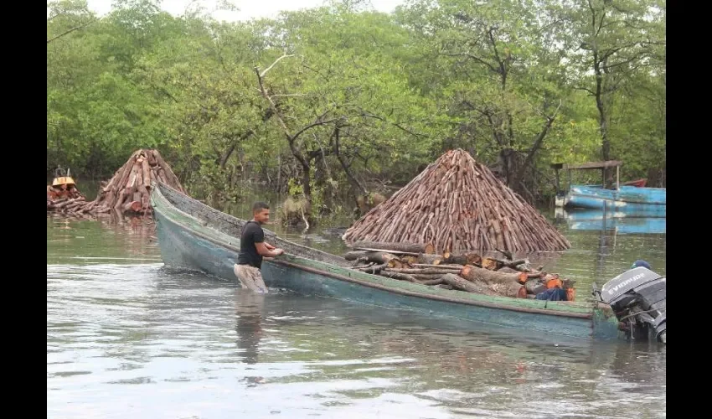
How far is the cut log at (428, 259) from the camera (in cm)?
1449.2
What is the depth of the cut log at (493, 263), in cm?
1418.0
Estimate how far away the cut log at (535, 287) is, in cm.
1274.2
